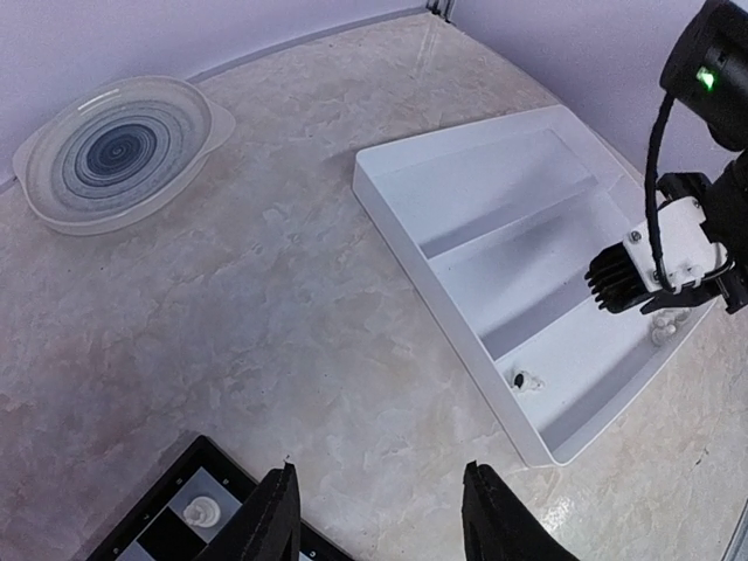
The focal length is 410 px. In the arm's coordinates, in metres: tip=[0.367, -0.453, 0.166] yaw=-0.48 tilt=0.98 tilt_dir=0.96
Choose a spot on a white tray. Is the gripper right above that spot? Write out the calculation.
White tray: pixel (494, 210)
Spot straight below the gripper: (335, 491)
Gap right in the image ≈ 0.134 m
Gap up in the image ≈ 0.221 m
Image right, in the arm's axes = (cos(yaw), sin(yaw)) = (cos(-0.48), sin(-0.48)) = (0.887, -0.462)
Image up, in the arm's axes = (-sin(yaw), cos(yaw)) = (0.462, 0.887)
Move = gap right * image right + gap up * image up = 0.134 * (0.887, -0.462) + 0.221 * (0.462, 0.887) = (0.221, 0.134) m
New position = tip + move = (0.367, -0.453) + (0.221, 0.134) = (0.588, -0.319) m
Distance to move = sqrt(0.221^2 + 0.134^2) = 0.258 m
Lined up (within 0.02 m)? 0.258 >= 0.02, so no
